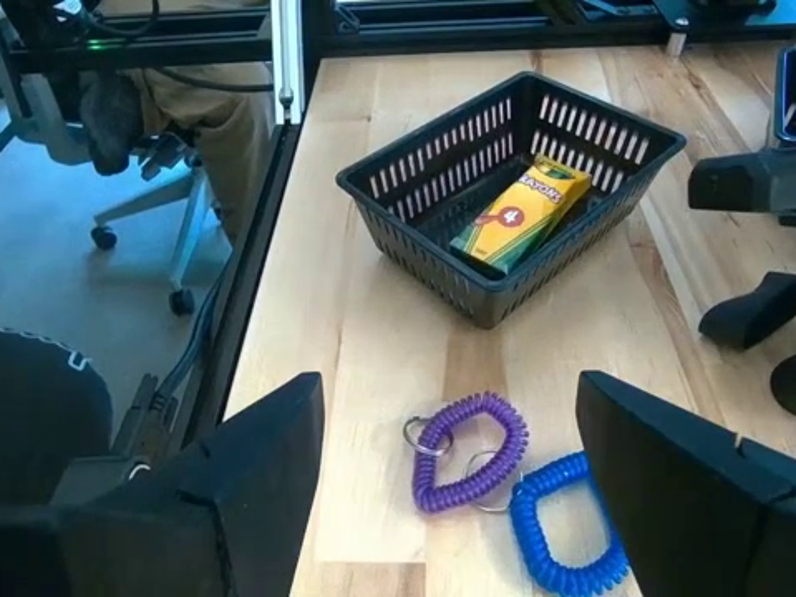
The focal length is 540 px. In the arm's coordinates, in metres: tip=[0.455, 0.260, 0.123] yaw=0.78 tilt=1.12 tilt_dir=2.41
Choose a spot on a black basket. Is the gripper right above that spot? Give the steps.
Black basket: at (427, 183)
Going straight down, the gripper lands at: (479, 576)
Offset right in the image ≈ -0.012 m
Offset up in the image ≈ 0.206 m
Image right, in the arm's axes = (cos(yaw), sin(yaw)) = (cos(0.78), sin(0.78)) = (0.711, 0.703)
Image up, in the arm's axes = (-sin(yaw), cos(yaw)) = (-0.703, 0.711)
Move = offset right · image right + offset up · image up = -0.012 · (0.711, 0.703) + 0.206 · (-0.703, 0.711) = (-0.153, 0.138) m
New position = tip + move = (0.455, 0.260) + (-0.153, 0.138) = (0.302, 0.398) m
Length of the move = √((-0.153)² + 0.138²) = 0.206 m
Lined up (within 0.02 m)? 0.206 ≥ 0.02, so no
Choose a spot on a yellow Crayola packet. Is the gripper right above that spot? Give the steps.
Yellow Crayola packet: at (526, 209)
Going straight down, the gripper lands at: (479, 576)
Offset right in the image ≈ 0.044 m
Offset up in the image ≈ 0.183 m
Image right, in the arm's axes = (cos(yaw), sin(yaw)) = (cos(0.78), sin(0.78)) = (0.711, 0.703)
Image up, in the arm's axes = (-sin(yaw), cos(yaw)) = (-0.703, 0.711)
Move = offset right · image right + offset up · image up = 0.044 · (0.711, 0.703) + 0.183 · (-0.703, 0.711) = (-0.097, 0.161) m
New position = tip + move = (0.455, 0.260) + (-0.097, 0.161) = (0.358, 0.421) m
Length of the move = √((-0.097)² + 0.161²) = 0.188 m
Lined up (within 0.02 m)? 0.188 ≥ 0.02, so no
